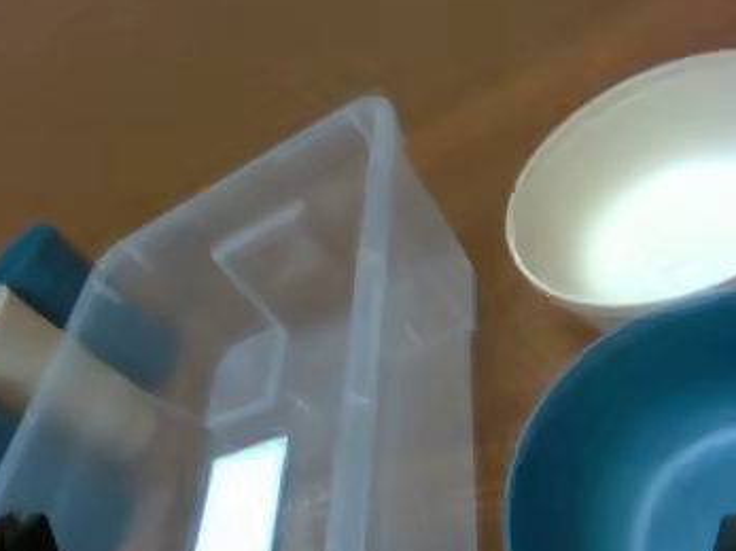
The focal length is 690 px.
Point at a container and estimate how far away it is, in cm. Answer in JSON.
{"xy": [302, 272], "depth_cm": 51.3}
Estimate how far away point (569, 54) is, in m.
0.581
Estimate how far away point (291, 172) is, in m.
0.463
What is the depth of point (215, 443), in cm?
53.2
